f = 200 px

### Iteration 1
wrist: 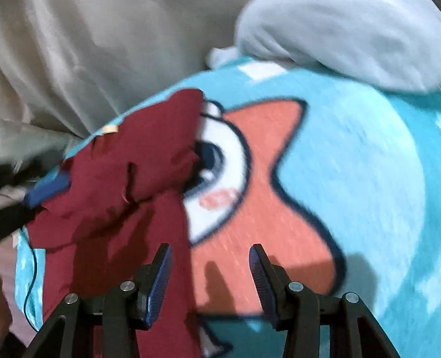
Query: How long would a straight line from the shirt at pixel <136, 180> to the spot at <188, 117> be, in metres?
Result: Roughly 0.100 meters
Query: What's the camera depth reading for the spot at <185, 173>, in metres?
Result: Roughly 0.208 meters

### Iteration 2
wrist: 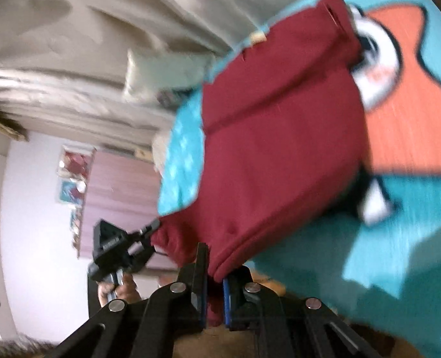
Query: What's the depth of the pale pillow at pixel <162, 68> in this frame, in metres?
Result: Roughly 0.488 meters
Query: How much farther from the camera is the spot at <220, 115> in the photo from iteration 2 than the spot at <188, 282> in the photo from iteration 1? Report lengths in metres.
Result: 0.176 meters
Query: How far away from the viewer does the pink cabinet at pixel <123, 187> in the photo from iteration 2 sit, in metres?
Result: Roughly 1.868 meters

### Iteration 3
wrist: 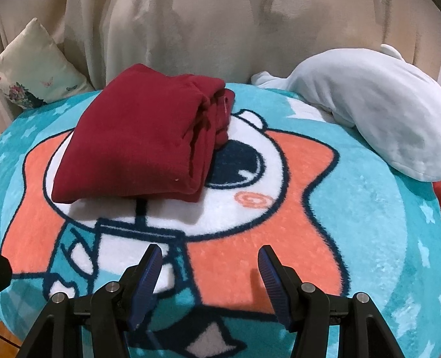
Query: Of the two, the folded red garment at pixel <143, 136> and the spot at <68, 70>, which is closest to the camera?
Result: The folded red garment at pixel <143, 136>
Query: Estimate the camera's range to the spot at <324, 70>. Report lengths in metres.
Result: Roughly 0.267 meters
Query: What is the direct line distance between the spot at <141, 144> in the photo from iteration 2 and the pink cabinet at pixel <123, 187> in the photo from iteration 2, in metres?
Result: Roughly 0.530 meters
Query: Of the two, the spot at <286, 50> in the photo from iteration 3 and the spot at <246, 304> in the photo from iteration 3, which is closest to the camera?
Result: The spot at <246, 304> in the photo from iteration 3
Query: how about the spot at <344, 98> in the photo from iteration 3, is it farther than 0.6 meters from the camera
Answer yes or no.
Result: No
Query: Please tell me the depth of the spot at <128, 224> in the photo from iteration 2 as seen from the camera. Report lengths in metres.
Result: Roughly 1.839 meters
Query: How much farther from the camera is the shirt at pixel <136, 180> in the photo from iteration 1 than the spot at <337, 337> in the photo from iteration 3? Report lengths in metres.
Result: 0.107 meters
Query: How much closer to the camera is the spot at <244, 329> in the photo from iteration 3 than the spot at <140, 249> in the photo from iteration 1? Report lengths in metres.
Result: 0.067 meters
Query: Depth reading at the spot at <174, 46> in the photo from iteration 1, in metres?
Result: Roughly 0.318 meters
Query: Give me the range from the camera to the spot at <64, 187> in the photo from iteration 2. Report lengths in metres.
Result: Roughly 1.852 meters
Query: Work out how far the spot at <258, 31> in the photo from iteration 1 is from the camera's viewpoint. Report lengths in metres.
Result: Roughly 0.230 meters
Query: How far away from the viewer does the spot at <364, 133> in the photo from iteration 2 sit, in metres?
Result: Roughly 0.125 meters
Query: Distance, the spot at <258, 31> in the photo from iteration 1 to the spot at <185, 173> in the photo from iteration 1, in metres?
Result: Roughly 0.237 meters
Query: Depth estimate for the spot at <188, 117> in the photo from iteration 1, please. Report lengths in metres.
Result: Roughly 0.237 meters
